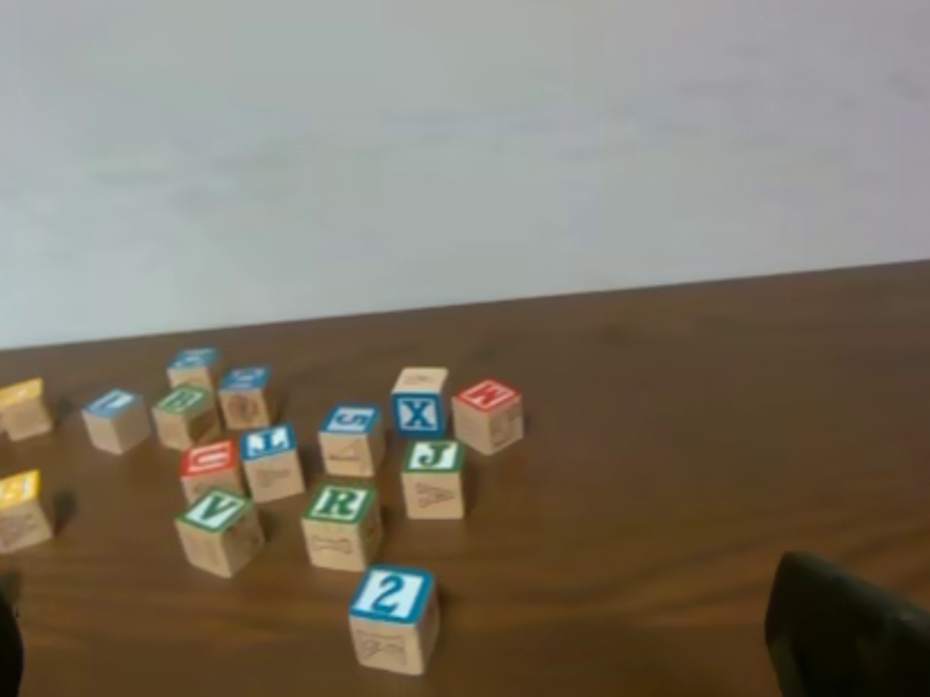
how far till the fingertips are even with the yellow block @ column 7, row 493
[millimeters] 276 mm in the pointing direction.
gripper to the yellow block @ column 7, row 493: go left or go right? My answer: left.
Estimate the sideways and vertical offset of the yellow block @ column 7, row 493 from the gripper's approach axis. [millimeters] The gripper should go 209 mm to the left and 167 mm down.
